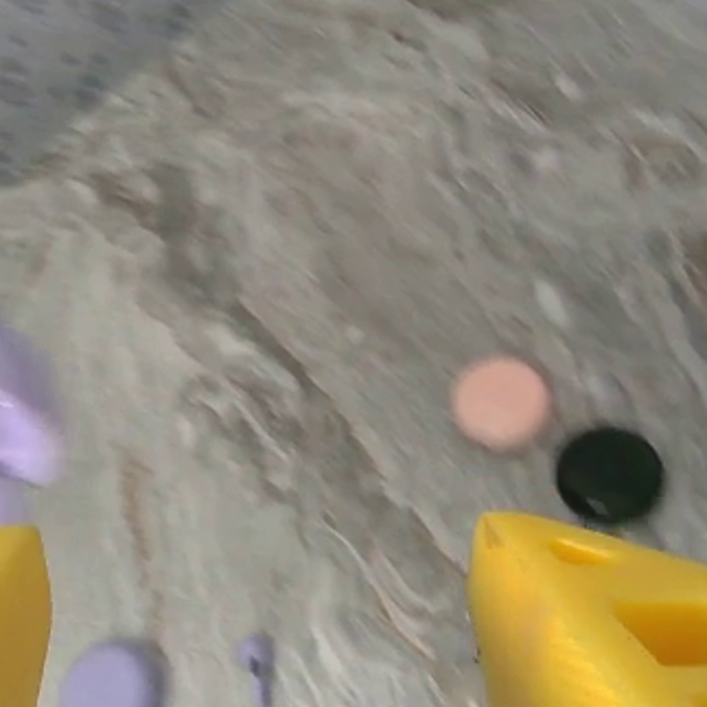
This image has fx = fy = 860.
To drag a cursor across this photo from the black disc at (607, 465) to the pink disc at (500, 392), which way would you move the mouse, right or left?
Answer:
left
Always grabbing the rightmost remaining item in view, which of the black disc at (607, 465) or the pink disc at (500, 392) gets picked second?
Answer:
the pink disc
